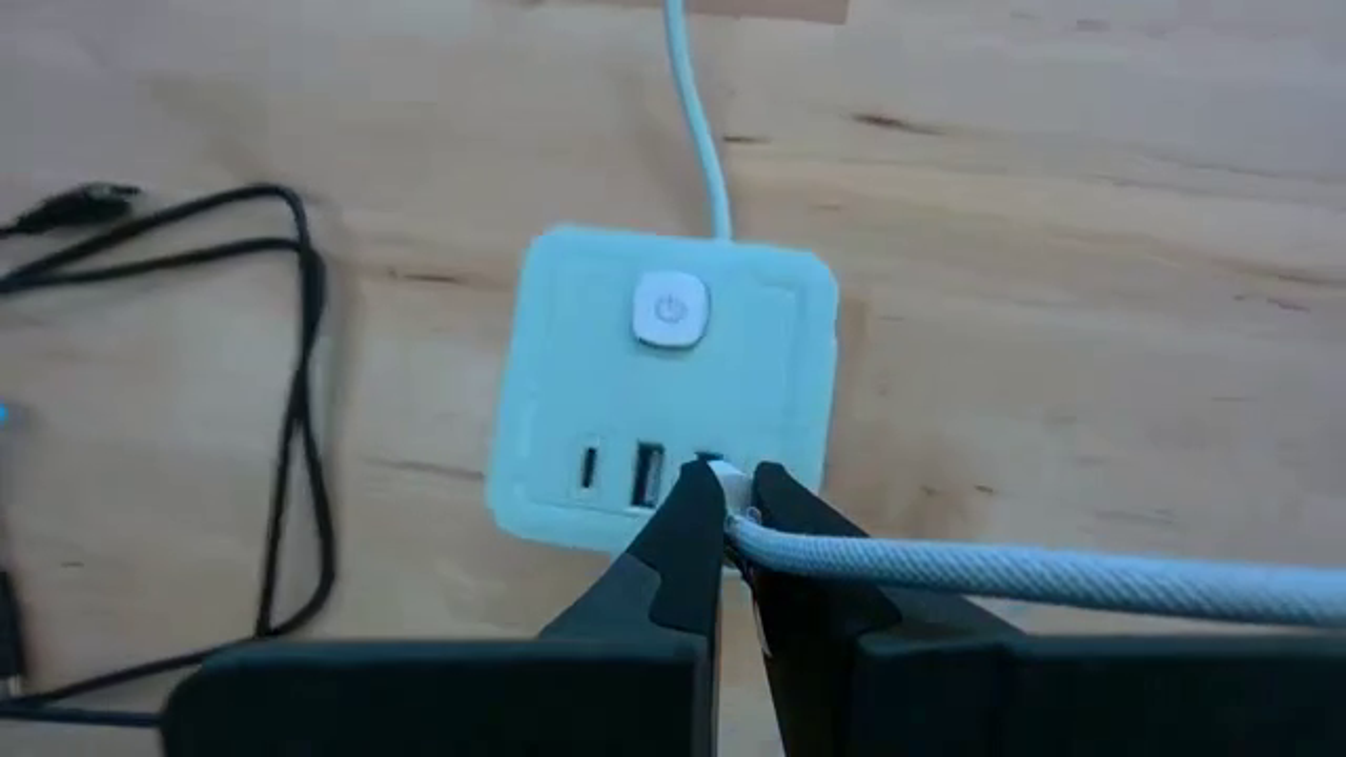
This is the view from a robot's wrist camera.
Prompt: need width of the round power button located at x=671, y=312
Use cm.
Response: Something like 1.5cm.

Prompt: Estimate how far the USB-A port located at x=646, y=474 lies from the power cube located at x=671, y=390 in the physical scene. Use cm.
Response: Roughly 1.8cm in a straight line.

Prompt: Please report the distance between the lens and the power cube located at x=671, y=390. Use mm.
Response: It's 137mm away.

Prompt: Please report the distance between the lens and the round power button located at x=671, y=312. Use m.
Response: I'd estimate 0.138m.

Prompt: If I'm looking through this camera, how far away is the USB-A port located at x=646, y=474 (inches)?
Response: I'd say 5.4in.

